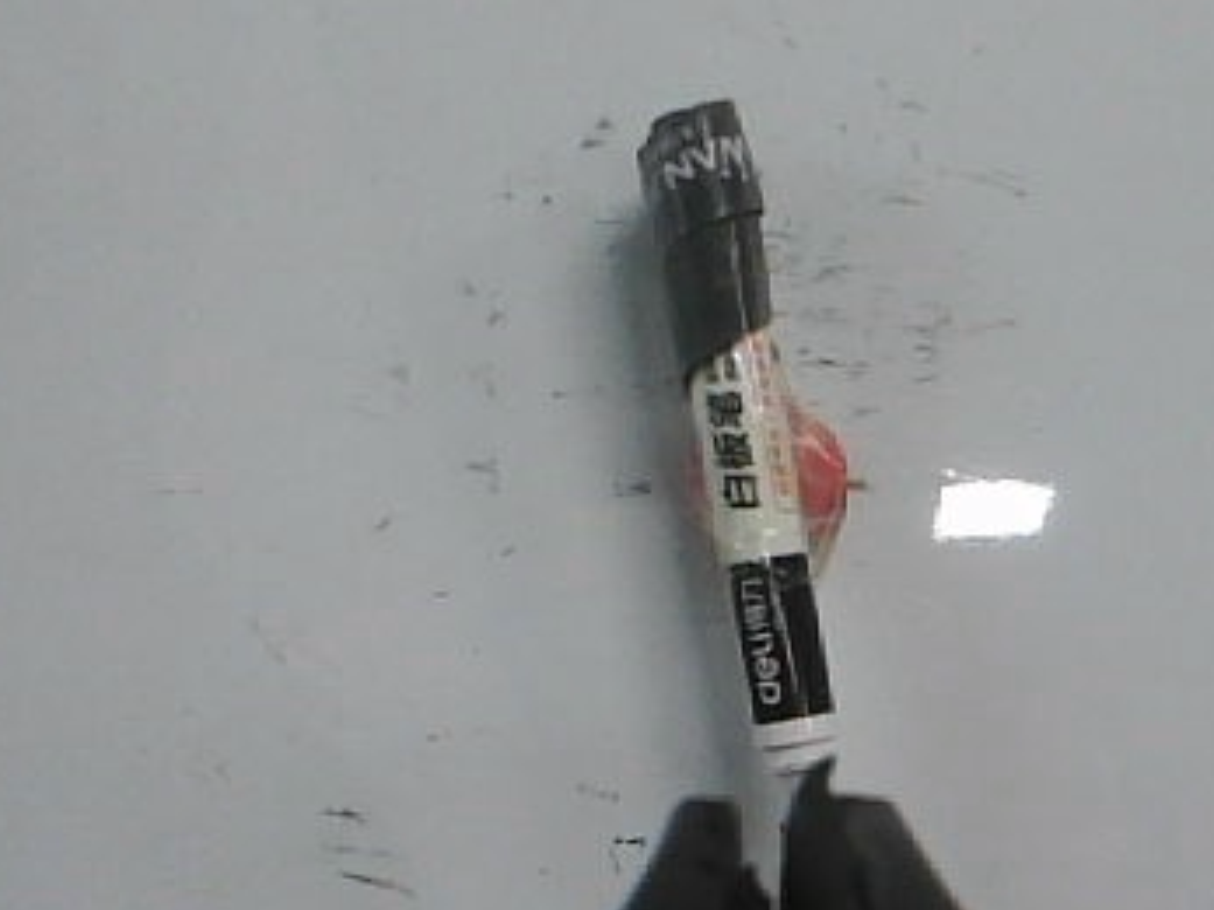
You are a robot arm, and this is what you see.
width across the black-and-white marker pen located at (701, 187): 0.6 inches
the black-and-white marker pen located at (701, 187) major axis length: 4.5 inches
